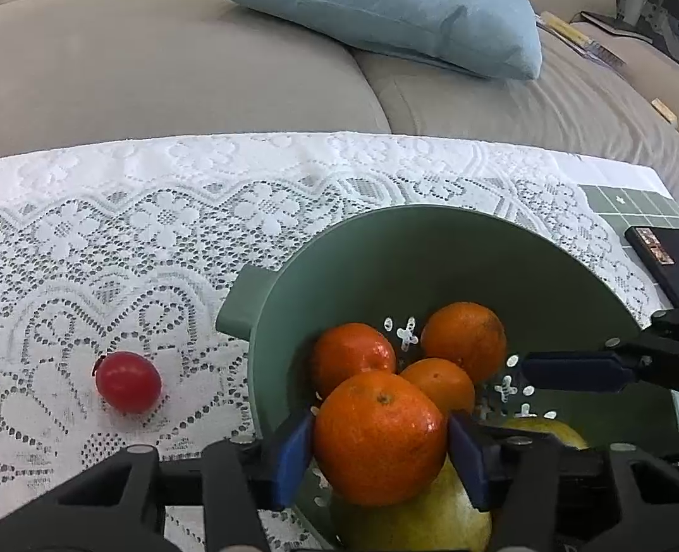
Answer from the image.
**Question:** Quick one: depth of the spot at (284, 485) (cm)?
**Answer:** 10.1

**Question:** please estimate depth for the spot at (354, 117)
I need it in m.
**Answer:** 0.496

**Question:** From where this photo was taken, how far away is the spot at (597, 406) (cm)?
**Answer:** 21.9

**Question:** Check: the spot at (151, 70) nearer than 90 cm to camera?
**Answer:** Yes

